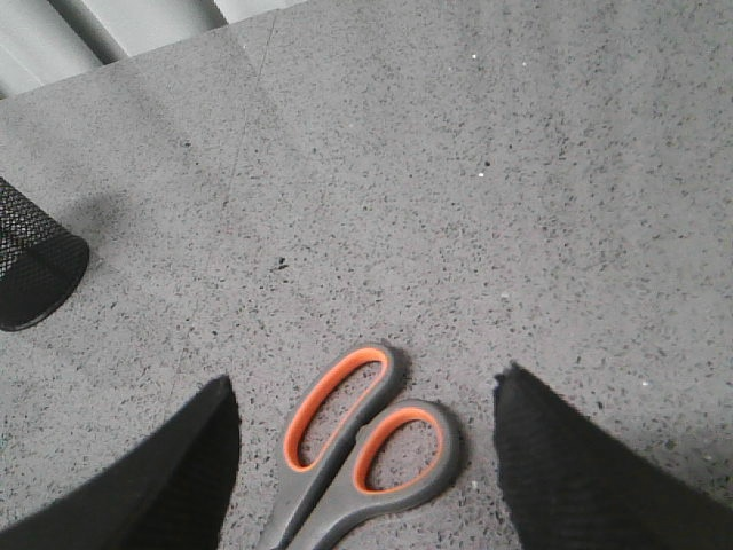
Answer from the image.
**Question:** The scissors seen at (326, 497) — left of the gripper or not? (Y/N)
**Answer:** Y

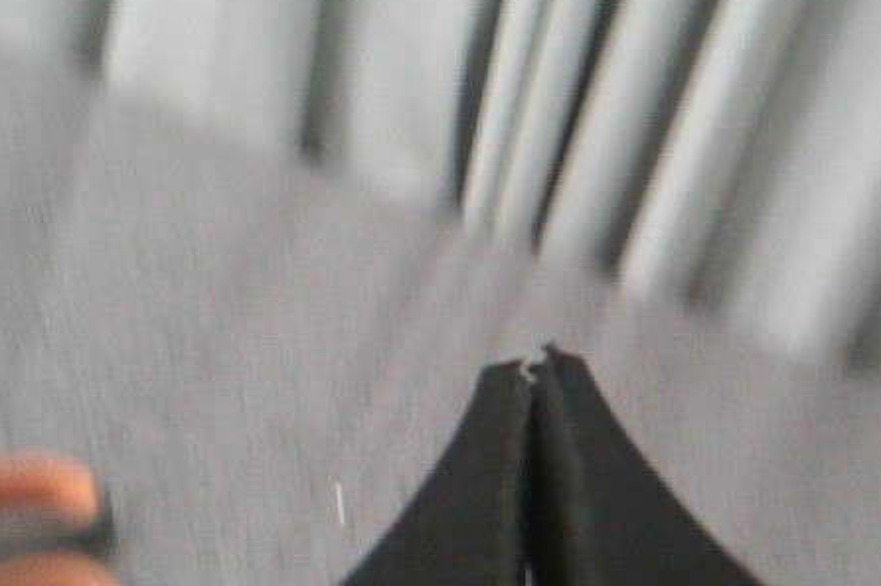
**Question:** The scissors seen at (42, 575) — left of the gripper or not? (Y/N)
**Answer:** Y

